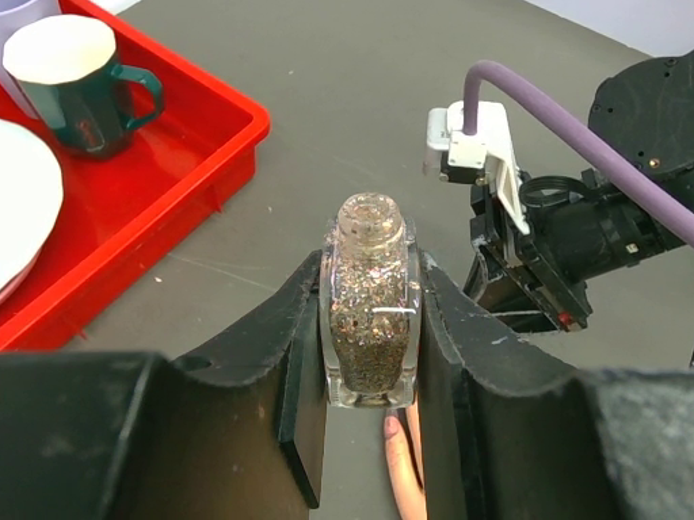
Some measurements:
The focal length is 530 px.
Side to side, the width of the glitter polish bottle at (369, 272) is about 20 mm.
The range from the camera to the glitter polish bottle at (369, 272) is 105 mm.
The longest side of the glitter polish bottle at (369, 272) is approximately 46 mm.
